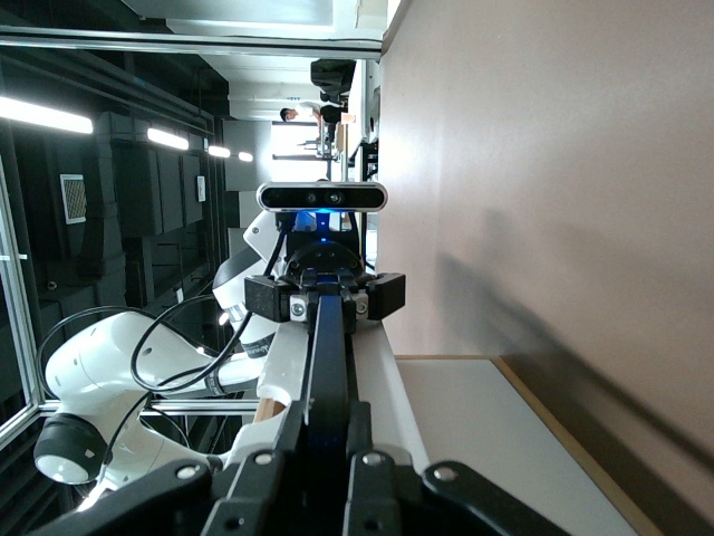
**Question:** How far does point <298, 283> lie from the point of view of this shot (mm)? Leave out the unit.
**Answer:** 315

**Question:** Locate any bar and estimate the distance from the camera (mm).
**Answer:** <326, 357>, 178 millimetres

